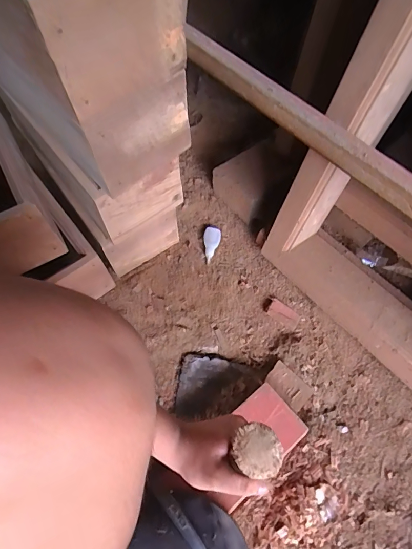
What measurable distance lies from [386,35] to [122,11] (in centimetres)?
27.2

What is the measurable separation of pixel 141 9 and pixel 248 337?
51.2cm

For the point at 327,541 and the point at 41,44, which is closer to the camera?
the point at 41,44

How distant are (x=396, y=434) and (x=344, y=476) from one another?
11.2cm

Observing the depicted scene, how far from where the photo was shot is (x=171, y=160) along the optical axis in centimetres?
53.8

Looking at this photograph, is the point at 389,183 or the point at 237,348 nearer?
the point at 389,183

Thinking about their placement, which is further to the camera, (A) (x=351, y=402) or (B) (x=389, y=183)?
(A) (x=351, y=402)

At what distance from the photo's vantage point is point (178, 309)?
0.694m

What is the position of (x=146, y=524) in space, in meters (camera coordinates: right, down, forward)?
(-0.075, 0.316, 0.453)

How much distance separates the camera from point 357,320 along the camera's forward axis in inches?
23.76

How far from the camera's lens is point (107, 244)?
2.031 feet

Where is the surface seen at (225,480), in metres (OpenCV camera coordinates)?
(0.019, 0.209, 0.362)

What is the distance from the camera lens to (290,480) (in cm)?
55.4

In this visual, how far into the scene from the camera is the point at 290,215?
60.3cm

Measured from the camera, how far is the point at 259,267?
725 mm

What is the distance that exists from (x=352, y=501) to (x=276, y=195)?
0.530 meters

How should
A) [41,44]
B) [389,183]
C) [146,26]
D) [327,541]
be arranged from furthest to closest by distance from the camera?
[327,541]
[389,183]
[146,26]
[41,44]

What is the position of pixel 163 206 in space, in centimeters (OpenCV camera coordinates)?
(-7.3, -11.8, 61.9)

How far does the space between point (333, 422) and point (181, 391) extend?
10.33 inches

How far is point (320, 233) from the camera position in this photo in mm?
705

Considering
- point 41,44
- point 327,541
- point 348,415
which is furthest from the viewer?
point 348,415

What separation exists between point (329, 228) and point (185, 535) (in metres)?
0.581

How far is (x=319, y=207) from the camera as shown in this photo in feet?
1.897
